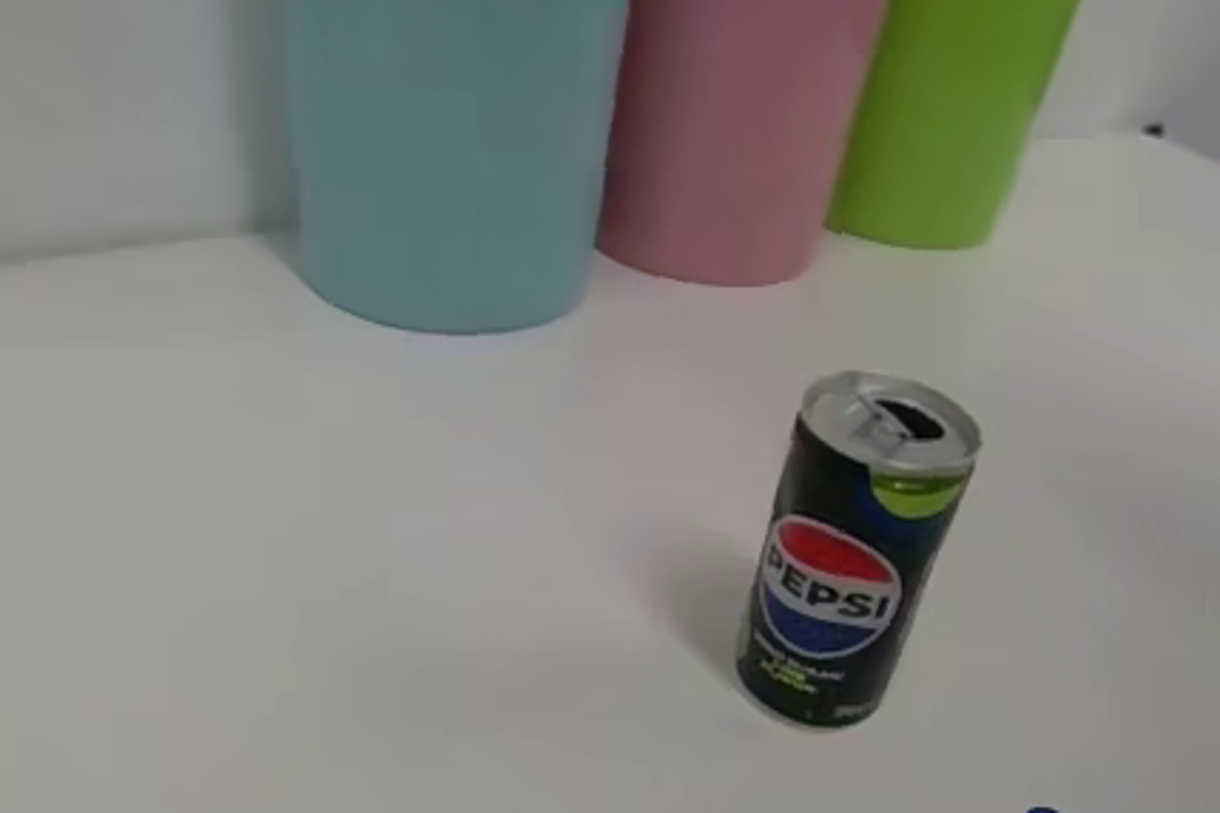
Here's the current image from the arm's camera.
The distance between the lens and the can at pixel [868, 490] is 31 cm.
For the can at pixel [868, 490], the width is 5 cm.
The longest visible dimension of the can at pixel [868, 490] is 11 cm.
